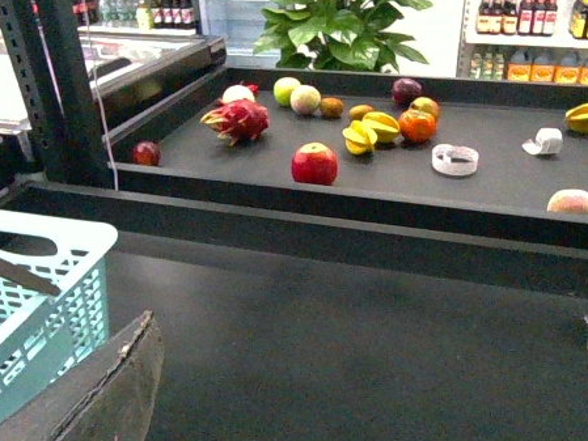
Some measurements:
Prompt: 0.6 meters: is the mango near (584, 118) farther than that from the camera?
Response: Yes

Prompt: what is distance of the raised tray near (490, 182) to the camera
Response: 1.034 meters

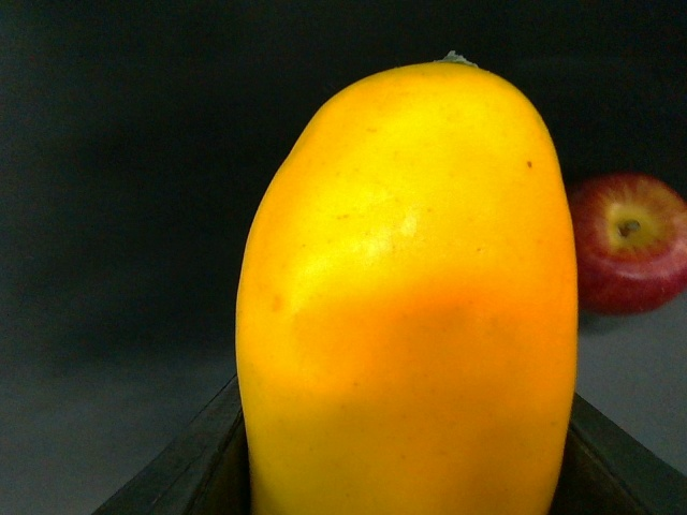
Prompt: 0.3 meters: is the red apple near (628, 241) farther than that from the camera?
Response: No

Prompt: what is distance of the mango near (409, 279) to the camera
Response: 0.059 meters

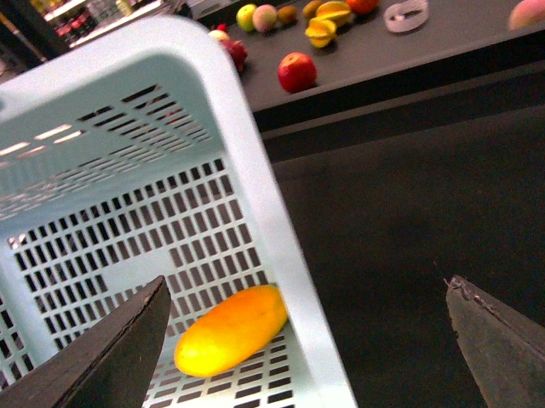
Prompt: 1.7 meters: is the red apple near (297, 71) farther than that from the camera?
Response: No

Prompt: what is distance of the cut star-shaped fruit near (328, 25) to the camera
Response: 0.897 meters

